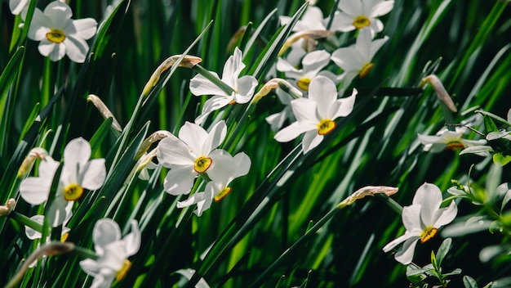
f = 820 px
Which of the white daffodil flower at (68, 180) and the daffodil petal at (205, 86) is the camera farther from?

daffodil petal

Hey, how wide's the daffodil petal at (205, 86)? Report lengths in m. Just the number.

0.02

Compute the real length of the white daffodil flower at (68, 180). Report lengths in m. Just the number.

0.06

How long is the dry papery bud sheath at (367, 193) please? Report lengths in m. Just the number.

0.05

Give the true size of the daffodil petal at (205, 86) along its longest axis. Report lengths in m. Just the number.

0.03

